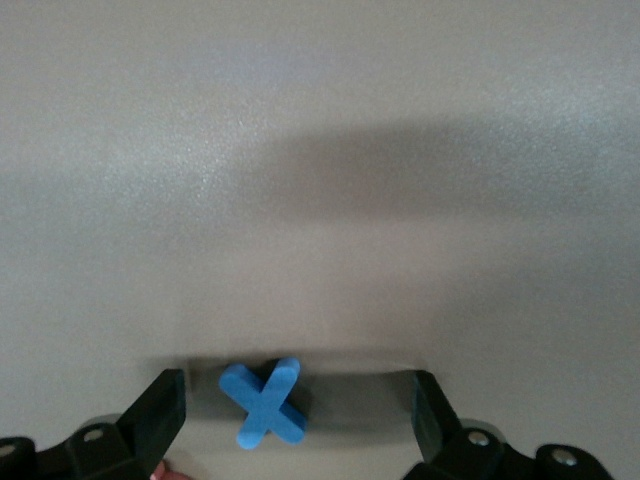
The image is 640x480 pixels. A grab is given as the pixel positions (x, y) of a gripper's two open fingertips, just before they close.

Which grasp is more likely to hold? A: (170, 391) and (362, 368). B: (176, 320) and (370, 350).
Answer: A

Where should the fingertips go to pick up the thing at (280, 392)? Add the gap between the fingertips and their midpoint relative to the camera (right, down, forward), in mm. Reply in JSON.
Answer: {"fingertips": [[205, 399], [325, 400]], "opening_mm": 46, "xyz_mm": [-22, 59, 147]}

